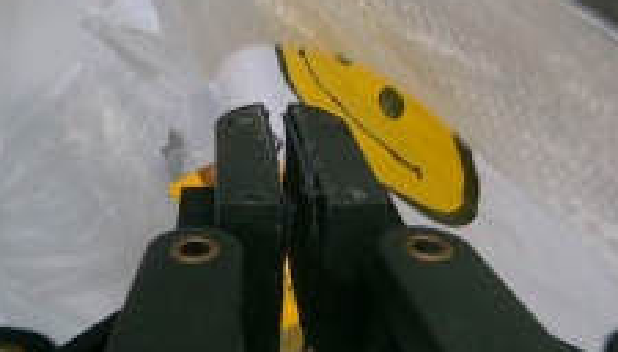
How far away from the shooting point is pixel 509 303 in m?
0.066

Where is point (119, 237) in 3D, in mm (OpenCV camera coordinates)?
(-100, 32, 307)

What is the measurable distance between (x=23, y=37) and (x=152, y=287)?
1.158 feet

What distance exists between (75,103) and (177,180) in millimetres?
84

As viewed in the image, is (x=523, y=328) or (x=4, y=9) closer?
(x=523, y=328)

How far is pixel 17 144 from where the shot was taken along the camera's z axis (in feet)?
1.076

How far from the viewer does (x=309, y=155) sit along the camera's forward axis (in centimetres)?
9.2

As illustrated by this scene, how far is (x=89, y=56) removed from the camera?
1.164 feet

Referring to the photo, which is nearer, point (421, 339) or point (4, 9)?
point (421, 339)

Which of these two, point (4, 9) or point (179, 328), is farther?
point (4, 9)

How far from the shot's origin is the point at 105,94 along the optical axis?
13.49 inches

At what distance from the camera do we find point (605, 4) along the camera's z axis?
4.184ft

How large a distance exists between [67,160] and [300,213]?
27.3 centimetres

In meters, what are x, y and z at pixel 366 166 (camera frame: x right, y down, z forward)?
(0.008, -0.002, 0.089)

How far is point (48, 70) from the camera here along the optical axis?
349 mm

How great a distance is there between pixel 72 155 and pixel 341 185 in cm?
28.0

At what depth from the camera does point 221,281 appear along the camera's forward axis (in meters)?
0.067

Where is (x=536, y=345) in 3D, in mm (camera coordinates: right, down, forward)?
(21, 16, 60)

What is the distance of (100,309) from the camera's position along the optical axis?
0.293 metres

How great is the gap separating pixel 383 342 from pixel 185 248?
0.026 metres

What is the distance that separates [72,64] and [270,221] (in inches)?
12.40
